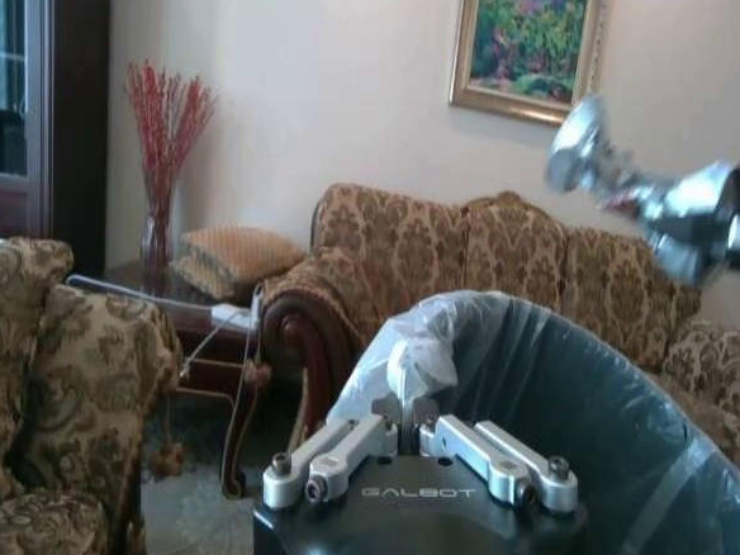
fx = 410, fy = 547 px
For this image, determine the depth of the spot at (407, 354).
0.23 m.
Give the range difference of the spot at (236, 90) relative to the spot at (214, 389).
0.71 m.
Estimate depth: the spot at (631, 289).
2.09 m.
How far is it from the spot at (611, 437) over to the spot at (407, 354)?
0.16 m.
